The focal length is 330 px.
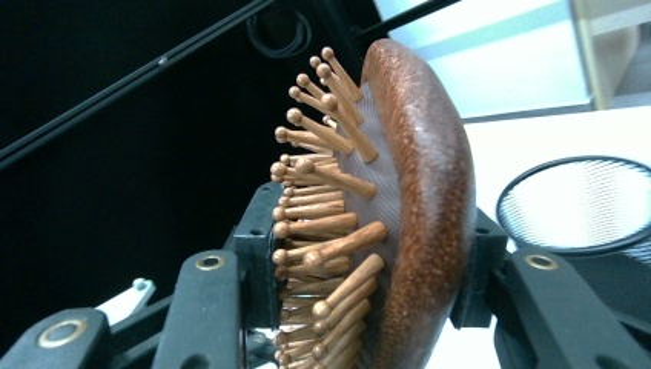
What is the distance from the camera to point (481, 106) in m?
1.54

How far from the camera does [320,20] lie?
141.7cm

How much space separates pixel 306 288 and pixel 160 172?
1.24m

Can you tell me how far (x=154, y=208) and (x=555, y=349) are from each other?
1.29 meters

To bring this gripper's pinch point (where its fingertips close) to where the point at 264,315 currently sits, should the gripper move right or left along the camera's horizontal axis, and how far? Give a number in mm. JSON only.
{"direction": "left", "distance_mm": 23}

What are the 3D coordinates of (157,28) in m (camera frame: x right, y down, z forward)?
(-0.562, -0.522, 1.111)

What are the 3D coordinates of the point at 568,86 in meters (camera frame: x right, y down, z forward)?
(0.937, -0.373, 1.271)

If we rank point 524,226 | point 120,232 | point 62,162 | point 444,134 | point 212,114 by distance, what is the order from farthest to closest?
point 212,114
point 120,232
point 62,162
point 524,226
point 444,134

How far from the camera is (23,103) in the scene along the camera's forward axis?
93.8cm

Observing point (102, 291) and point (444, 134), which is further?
point (102, 291)

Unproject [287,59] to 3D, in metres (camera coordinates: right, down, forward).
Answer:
(-0.159, -0.536, 1.433)

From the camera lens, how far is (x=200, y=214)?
4.170ft

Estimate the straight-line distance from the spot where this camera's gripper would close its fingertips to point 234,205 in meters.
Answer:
1.30

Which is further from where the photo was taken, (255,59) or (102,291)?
(255,59)

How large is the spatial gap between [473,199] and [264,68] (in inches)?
56.59

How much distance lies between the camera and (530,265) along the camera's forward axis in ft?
0.23

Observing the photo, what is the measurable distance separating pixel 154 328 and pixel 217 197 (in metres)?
1.30

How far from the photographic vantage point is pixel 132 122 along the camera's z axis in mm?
1104

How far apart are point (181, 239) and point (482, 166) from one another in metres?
1.11

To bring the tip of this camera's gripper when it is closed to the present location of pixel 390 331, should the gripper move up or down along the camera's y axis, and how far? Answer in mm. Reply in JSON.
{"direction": "down", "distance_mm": 21}

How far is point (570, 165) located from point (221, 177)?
1224mm

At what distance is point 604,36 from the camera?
4.004 ft

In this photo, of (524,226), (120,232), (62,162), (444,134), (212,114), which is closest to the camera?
(444,134)

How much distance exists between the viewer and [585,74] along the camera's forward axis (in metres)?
1.22

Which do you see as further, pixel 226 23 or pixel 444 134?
pixel 226 23

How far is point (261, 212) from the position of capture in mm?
86

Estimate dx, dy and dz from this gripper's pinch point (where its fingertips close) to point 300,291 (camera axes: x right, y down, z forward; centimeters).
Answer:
(-1.5, 1.9, -3.3)
